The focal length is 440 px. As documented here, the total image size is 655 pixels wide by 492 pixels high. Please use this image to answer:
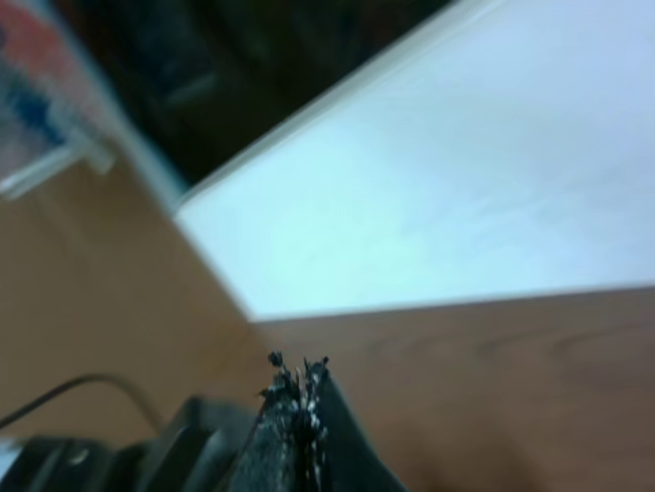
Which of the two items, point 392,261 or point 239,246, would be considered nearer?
point 392,261

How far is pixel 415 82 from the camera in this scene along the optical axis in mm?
553

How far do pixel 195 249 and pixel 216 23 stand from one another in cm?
52.1

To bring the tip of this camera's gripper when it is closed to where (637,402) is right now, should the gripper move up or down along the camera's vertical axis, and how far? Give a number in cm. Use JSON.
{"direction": "down", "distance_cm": 10.4}

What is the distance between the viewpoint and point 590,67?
1.459 feet

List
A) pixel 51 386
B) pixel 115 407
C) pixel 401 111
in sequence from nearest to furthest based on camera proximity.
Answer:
pixel 401 111, pixel 51 386, pixel 115 407

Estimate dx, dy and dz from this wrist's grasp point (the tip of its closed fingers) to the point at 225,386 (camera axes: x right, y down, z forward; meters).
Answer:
(-0.205, 0.259, 0.820)

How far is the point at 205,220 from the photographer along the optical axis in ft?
3.385

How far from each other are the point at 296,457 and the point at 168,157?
111.5 cm

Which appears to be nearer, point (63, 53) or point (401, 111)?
point (401, 111)

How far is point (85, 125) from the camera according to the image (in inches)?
37.84

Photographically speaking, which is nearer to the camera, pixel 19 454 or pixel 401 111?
pixel 19 454

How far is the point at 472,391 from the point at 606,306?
17.9 centimetres

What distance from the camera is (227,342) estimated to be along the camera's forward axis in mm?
1123

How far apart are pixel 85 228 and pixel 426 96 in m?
0.773

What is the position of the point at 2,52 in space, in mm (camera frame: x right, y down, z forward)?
(-678, -404, 855)

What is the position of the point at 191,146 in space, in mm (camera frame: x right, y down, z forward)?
(-328, -239, 1042)

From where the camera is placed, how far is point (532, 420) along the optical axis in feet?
1.498

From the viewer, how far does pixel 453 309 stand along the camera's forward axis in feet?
2.282

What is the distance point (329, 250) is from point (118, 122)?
61.0 centimetres

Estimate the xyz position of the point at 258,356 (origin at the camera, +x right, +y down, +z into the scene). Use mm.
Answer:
(-150, 237, 949)

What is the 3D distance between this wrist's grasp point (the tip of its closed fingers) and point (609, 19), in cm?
47.9

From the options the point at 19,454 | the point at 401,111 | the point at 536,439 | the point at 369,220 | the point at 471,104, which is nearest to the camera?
the point at 19,454

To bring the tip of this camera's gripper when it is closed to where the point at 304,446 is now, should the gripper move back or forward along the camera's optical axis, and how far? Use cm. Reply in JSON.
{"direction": "back", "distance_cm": 2.7}

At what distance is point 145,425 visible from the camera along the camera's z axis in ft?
3.154

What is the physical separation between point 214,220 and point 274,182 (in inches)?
10.33

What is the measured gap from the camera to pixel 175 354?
3.383 ft
